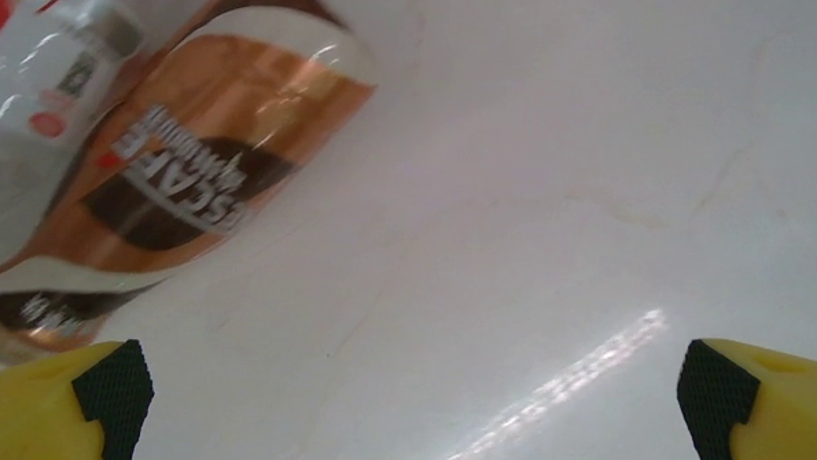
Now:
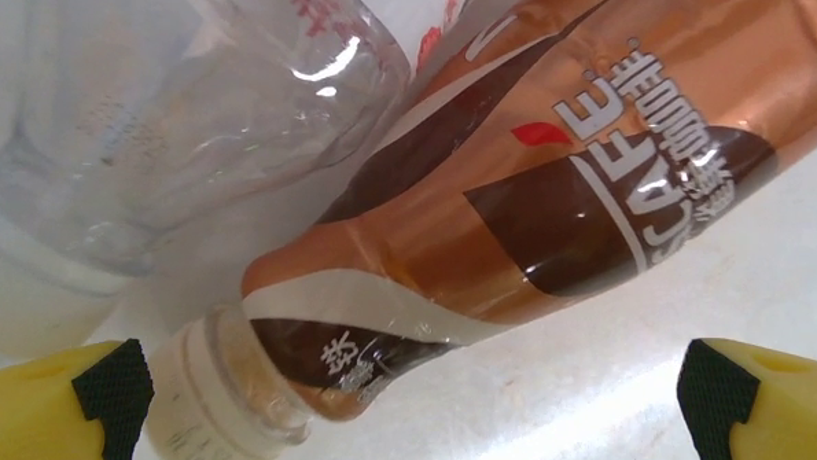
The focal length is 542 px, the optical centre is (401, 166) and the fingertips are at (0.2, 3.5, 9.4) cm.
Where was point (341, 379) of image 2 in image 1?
[41, 322]
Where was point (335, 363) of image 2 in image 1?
[34, 312]
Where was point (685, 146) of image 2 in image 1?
[187, 152]
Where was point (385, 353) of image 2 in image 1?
[71, 303]
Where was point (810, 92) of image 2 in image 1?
[267, 111]
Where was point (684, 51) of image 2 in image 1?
[181, 98]
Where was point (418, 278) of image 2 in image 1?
[65, 252]
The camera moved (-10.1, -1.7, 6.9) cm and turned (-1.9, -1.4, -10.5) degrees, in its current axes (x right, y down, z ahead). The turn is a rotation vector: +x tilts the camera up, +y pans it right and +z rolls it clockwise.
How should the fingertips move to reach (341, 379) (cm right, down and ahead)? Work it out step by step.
Match in image 1: (41, 322)
Lens distortion: small
Without the rotation = (41, 322) rotated by (1.9, 1.4, 10.5) degrees = (42, 235)
Disparity in x = 42 − 341 = -299 px
Pixels from centre = 42 − 401 = -359 px
Depth = (focal length × move right − pixels from centre × move ahead) ÷ disparity = (542 × (-10.1) − (-359) × 6.9) ÷ (-299) = (-5474.2 − (-2477.1)) ÷ (-299) = -2997.1 ÷ (-299) = 10.0 cm
Right of the camera = (x − centre x) × depth ÷ focal length = (341 − 401) × 10.0 ÷ 542 = -1.1 cm
Down from the camera = (y − centre y) × depth ÷ focal length = (379 − 166) × 10.0 ÷ 542 = 3.9 cm
From the fingertips = (right, down, depth) − fingertips = (-1.1, 3.9, 10.0) − (0.2, 3.5, 9.4) = (-1.3, 0.4, 0.6) cm
Between the fingers? yes
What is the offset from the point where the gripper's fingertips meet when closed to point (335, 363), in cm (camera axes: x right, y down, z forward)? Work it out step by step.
Match in image 1: (34, 312)
Lens distortion: small
Without the rotation = (34, 312) rotated by (1.9, 1.4, 10.5) degrees = (37, 224)
Disparity in x = 37 − 335 = -298 px
Pixels from centre = 37 − 401 = -364 px
Depth = (focal length × move right − pixels from centre × move ahead) ÷ disparity = (542 × (-10.1) − (-364) × 6.9) ÷ (-298) = (-5474.2 − (-2511.6)) ÷ (-298) = -2962.6 ÷ (-298) = 9.9 cm
Right of the camera = (x − centre x) × depth ÷ focal length = (335 − 401) × 9.9 ÷ 542 = -1.2 cm
Down from the camera = (y − centre y) × depth ÷ focal length = (363 − 166) × 9.9 ÷ 542 = 3.6 cm
From the fingertips = (right, down, depth) − fingertips = (-1.2, 3.6, 9.9) − (0.2, 3.5, 9.4) = (-1.4, 0.1, 0.5) cm
Between the fingers? yes
